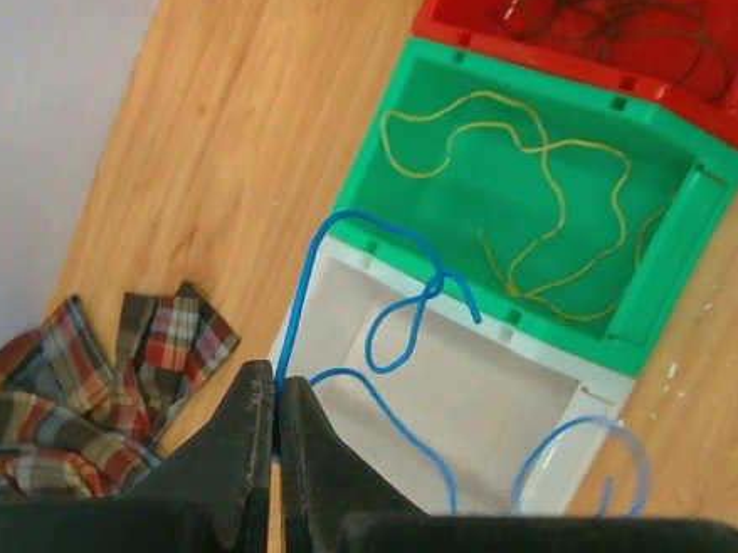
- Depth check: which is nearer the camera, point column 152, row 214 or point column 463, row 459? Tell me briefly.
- Point column 463, row 459, by the look of it.
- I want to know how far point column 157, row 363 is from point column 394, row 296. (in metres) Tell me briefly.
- About 0.203m apart.
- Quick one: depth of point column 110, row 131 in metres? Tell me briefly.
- Looks like 0.636m.
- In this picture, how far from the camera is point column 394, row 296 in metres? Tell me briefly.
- Somewhere near 0.485m.
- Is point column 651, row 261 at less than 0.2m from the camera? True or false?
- false
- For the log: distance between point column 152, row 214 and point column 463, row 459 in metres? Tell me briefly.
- Straight line: 0.328m.
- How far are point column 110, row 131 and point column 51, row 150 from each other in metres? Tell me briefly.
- Around 0.060m.
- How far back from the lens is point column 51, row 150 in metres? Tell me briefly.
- 0.595m or so.
